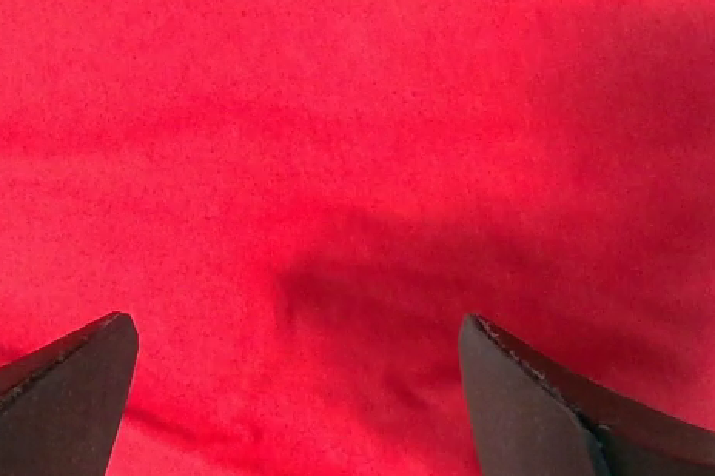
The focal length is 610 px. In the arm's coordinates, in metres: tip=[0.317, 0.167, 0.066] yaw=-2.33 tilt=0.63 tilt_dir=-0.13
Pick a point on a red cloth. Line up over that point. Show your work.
Red cloth: pixel (296, 124)
Where the gripper would land: (367, 256)
Gap right in the picture ≈ -0.024 m
Gap up in the picture ≈ 0.040 m
Picture right, in the arm's axes = (cos(yaw), sin(yaw)) = (cos(-2.33), sin(-2.33)) = (-0.688, -0.725)
Picture up, in the arm's axes = (-sin(yaw), cos(yaw)) = (0.725, -0.688)
Move = gap right × picture right + gap up × picture up = -0.024 × (-0.688, -0.725) + 0.040 × (0.725, -0.688) = (0.046, -0.010) m
Target = tip + move = (0.317, 0.167) + (0.046, -0.010) = (0.363, 0.157) m
Length of the move = √(0.046² + (-0.010)²) = 0.047 m
Lined up before the move (within 0.02 m)? 0.047 ≥ 0.02, so no
